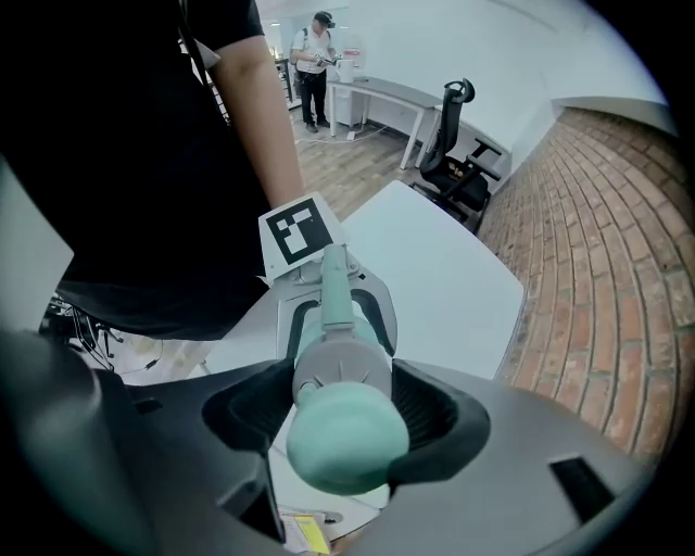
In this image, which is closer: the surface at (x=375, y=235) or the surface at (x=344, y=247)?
the surface at (x=344, y=247)

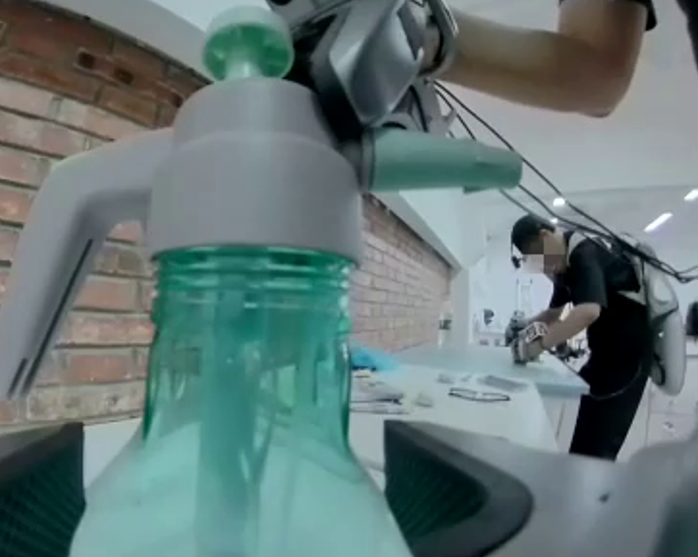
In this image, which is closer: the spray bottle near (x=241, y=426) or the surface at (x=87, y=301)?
the spray bottle near (x=241, y=426)

